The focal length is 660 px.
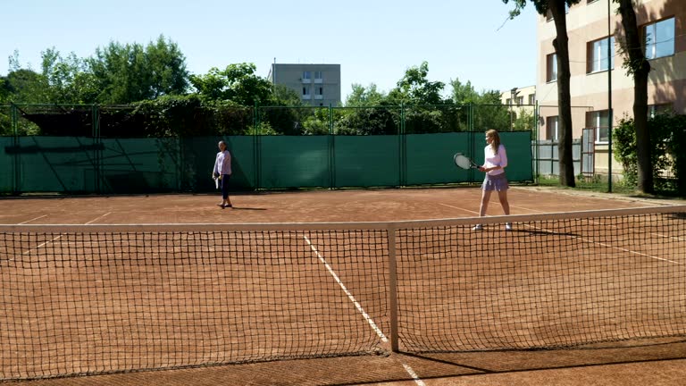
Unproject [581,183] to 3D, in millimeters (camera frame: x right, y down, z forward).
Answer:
(9056, -355, 25078)

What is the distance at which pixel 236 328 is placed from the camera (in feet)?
19.5

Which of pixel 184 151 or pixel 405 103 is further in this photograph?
pixel 405 103

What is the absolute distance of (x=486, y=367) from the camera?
4.83 m

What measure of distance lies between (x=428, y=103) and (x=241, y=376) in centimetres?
5631

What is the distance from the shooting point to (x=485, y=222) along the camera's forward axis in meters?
5.45

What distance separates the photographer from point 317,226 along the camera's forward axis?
5.25 meters

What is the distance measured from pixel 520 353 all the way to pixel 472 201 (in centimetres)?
1382

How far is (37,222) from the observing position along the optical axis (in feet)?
48.2

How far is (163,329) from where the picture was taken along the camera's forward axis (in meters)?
5.92

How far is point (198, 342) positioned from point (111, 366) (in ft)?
2.58

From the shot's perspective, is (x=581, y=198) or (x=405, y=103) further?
(x=405, y=103)

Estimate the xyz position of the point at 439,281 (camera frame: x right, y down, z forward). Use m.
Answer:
(1.13, 1.04, 7.76)

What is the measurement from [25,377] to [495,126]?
2455 inches

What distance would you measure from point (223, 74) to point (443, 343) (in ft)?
182

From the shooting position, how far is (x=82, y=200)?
2105 cm

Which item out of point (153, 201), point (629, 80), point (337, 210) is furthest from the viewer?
point (629, 80)

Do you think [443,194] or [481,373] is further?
[443,194]

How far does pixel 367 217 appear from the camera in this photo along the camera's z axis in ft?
48.9

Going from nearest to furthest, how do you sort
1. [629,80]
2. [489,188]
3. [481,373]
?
[481,373] < [489,188] < [629,80]

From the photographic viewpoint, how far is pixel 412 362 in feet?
16.3

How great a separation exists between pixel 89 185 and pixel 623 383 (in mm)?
21894

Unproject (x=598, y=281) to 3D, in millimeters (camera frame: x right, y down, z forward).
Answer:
(2913, 1015, 7559)
